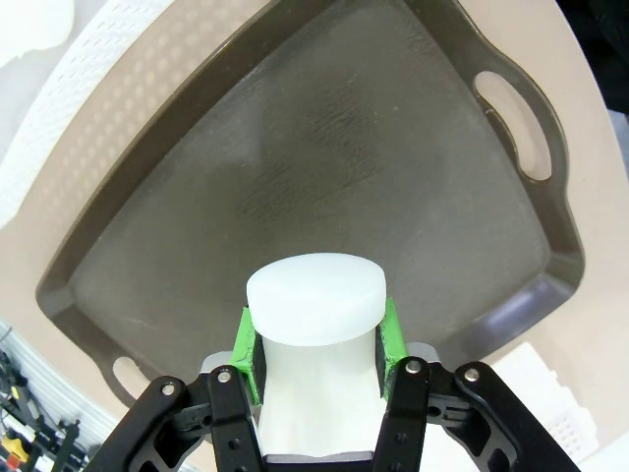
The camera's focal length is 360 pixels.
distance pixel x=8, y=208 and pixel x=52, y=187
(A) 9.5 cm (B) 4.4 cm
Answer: B
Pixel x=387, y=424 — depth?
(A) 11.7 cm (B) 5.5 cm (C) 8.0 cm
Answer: C
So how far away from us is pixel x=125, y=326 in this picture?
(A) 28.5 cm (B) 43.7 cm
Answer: A
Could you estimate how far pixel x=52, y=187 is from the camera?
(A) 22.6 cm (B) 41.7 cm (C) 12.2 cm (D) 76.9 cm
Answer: A
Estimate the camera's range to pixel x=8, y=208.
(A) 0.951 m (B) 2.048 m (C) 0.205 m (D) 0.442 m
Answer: C
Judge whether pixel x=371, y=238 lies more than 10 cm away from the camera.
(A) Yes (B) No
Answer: A
